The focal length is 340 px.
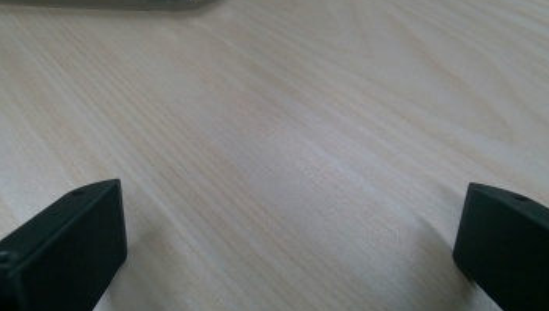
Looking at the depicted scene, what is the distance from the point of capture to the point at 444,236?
0.331 ft

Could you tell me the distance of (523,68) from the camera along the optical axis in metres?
0.14

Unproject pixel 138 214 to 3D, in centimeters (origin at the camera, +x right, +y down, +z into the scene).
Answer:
(-4.0, 1.8, 9.8)

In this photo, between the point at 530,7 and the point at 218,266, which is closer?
the point at 218,266

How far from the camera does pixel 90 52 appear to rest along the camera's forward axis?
0.422 feet

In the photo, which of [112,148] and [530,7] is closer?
[112,148]

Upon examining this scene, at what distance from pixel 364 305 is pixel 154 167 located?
7.4cm

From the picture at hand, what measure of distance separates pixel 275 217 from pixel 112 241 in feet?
0.15

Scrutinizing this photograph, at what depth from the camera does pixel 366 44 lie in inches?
5.41

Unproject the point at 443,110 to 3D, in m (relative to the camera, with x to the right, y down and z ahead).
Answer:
(0.059, -0.016, 0.123)

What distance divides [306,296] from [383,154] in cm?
5.2

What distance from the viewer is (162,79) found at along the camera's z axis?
124 mm

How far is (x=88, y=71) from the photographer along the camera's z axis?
124 millimetres

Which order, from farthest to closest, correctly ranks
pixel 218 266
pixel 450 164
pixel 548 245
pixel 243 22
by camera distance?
1. pixel 243 22
2. pixel 450 164
3. pixel 218 266
4. pixel 548 245

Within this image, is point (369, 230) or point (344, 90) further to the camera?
point (344, 90)

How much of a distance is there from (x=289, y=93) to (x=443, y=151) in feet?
0.18

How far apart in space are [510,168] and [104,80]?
0.466ft

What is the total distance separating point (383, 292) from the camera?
92mm

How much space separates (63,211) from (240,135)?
0.06m

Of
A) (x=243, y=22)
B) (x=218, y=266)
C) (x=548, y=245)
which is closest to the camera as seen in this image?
(x=548, y=245)

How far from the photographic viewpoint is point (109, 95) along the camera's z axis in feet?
0.39

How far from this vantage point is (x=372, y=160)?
11.2cm

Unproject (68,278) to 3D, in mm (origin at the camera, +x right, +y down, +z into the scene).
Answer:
(-37, 22, 57)
